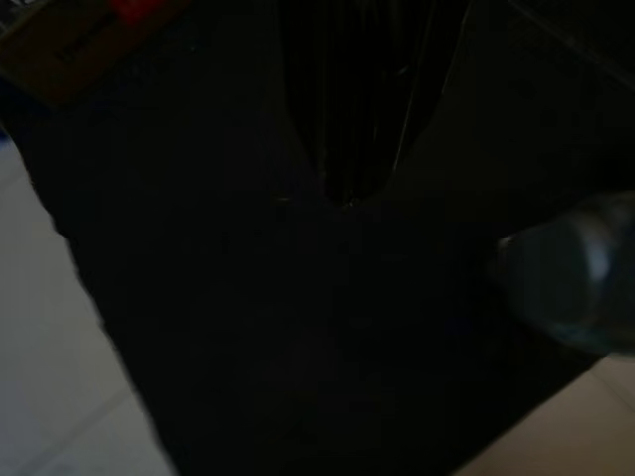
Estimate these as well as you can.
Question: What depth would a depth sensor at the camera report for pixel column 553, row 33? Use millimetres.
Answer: 555 mm

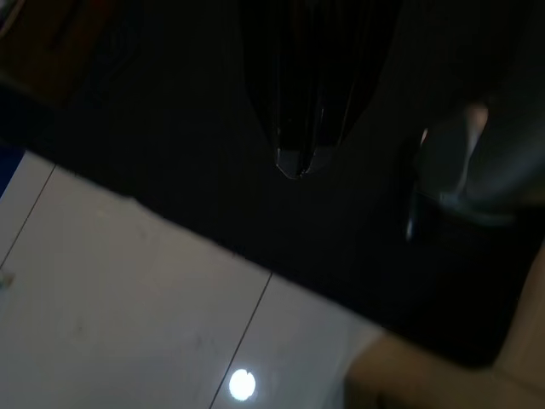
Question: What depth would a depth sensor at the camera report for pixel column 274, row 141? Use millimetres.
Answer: 82 mm

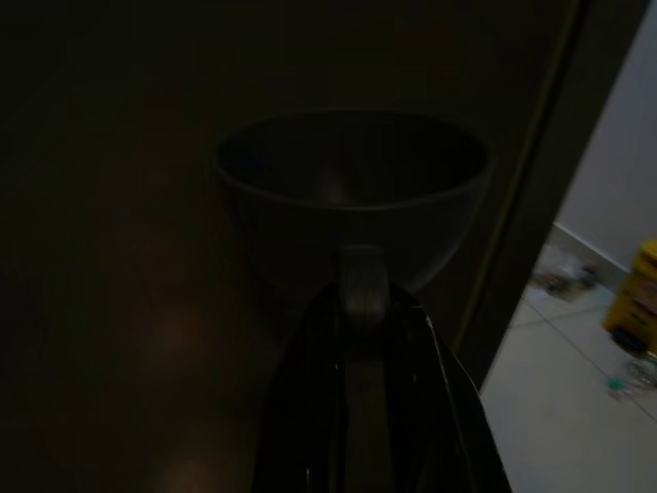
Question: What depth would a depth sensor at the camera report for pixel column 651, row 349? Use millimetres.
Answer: 997 mm

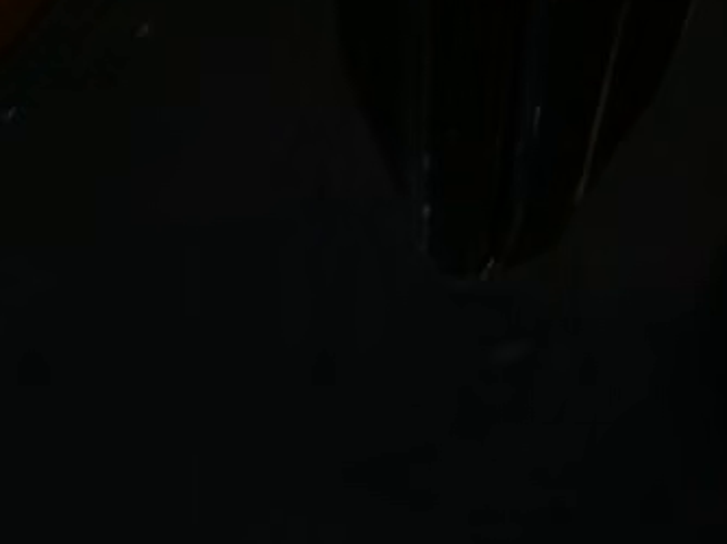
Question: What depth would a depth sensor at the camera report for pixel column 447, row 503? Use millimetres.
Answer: 520 mm

